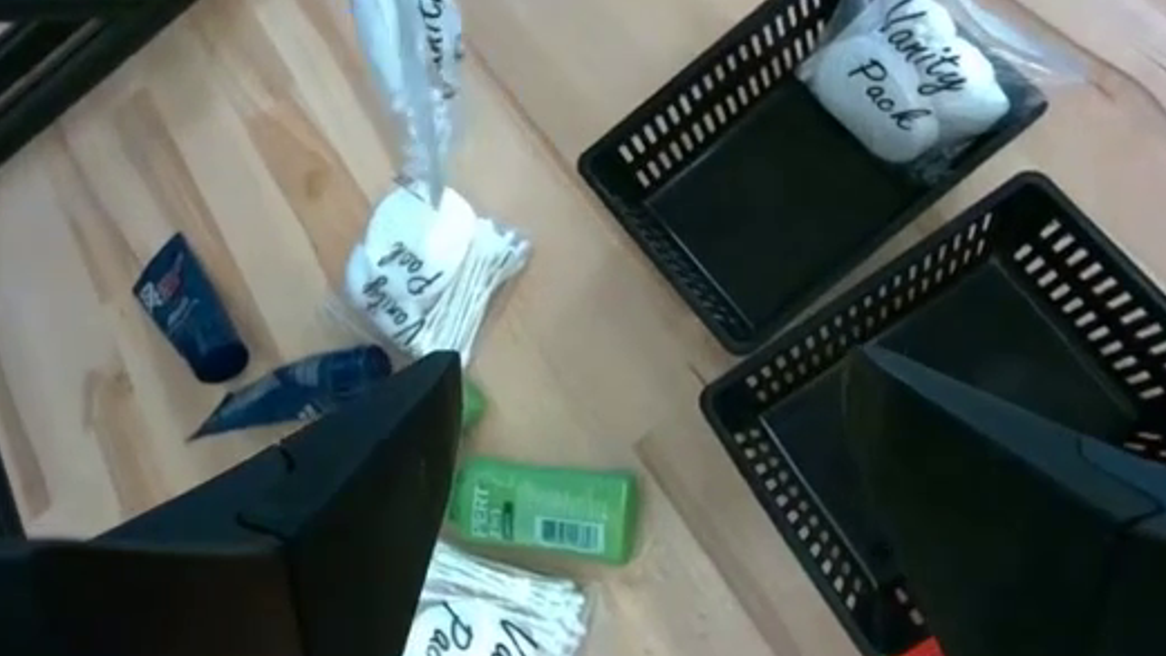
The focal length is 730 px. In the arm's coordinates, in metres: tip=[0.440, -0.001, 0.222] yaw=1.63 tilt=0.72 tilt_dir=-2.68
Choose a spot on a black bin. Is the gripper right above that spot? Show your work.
Black bin: pixel (746, 191)
Spot straight below the gripper: (795, 449)
Error right in the image: about -0.014 m
Error up in the image: about 0.120 m
Image right, in the arm's axes = (cos(yaw), sin(yaw)) = (cos(1.63), sin(1.63)) = (-0.059, 0.998)
Image up, in the arm's axes = (-sin(yaw), cos(yaw)) = (-0.998, -0.059)
Move = error right * image right + error up * image up = -0.014 * (-0.059, 0.998) + 0.120 * (-0.998, -0.059) = (-0.119, -0.021) m
Target = tip + move = (0.440, -0.001) + (-0.119, -0.021) = (0.321, -0.022) m
Distance to move = sqrt((-0.119)^2 + (-0.021)^2) = 0.121 m
Lined up (within 0.02 m)? 0.121 >= 0.02, so no
